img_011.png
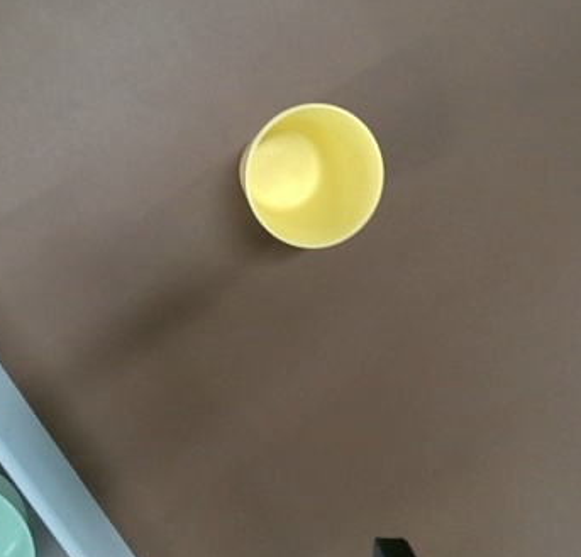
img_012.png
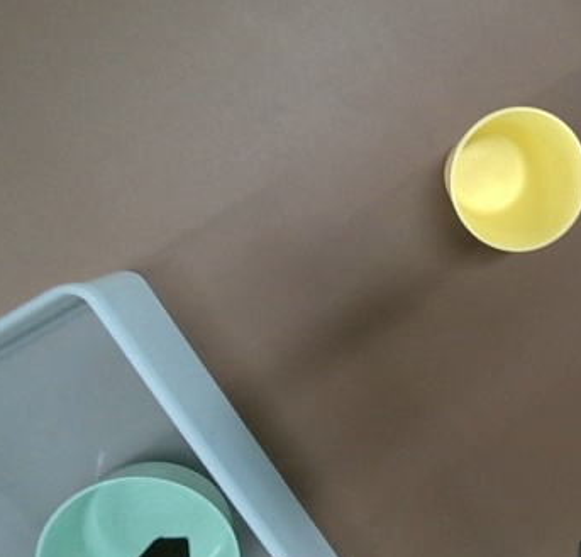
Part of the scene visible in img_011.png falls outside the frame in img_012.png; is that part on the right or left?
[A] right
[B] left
[A] right
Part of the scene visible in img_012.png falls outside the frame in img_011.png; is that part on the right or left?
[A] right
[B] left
[B] left
